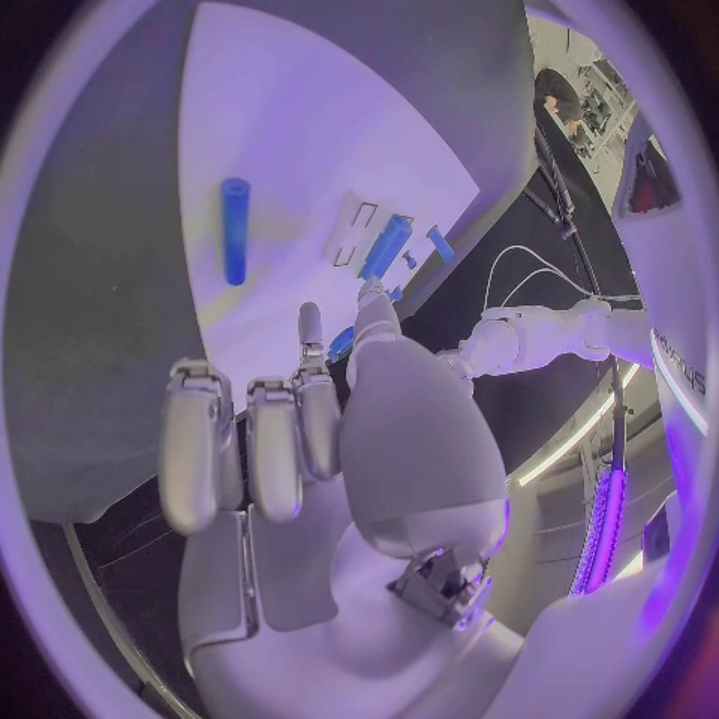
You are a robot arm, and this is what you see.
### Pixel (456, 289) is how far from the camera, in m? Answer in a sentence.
From the viewpoint of this photo, pixel (456, 289) is 0.694 meters away.

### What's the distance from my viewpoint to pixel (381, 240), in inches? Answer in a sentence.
Pixel (381, 240) sits 6.5 inches from the camera.

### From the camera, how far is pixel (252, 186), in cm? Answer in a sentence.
The distance from the camera to pixel (252, 186) is 8.1 centimeters.

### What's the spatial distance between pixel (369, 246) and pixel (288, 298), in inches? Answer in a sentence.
The segment joining pixel (369, 246) and pixel (288, 298) has a length of 3.3 inches.

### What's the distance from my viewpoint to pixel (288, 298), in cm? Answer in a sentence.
The depth of pixel (288, 298) is 18.1 centimeters.

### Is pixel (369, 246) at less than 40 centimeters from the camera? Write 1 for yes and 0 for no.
1

